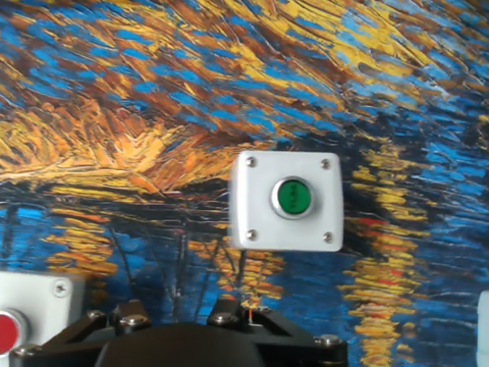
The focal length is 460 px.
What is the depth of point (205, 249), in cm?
38.9
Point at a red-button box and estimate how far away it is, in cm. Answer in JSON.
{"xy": [12, 320], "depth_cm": 28.4}
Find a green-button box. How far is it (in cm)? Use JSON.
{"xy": [284, 200], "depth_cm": 31.4}
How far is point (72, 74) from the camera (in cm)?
41.1
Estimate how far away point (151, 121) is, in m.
0.41
